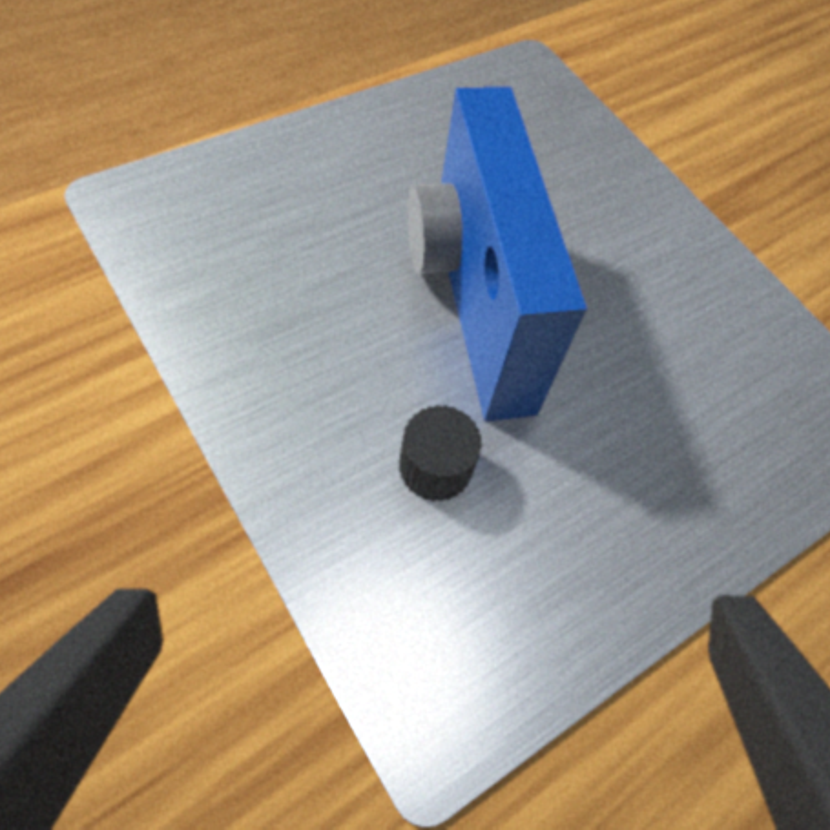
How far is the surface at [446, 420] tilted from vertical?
90 deg.
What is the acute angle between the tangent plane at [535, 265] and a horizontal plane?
0 deg.
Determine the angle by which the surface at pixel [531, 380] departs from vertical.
0 deg.
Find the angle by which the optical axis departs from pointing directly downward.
29 deg.
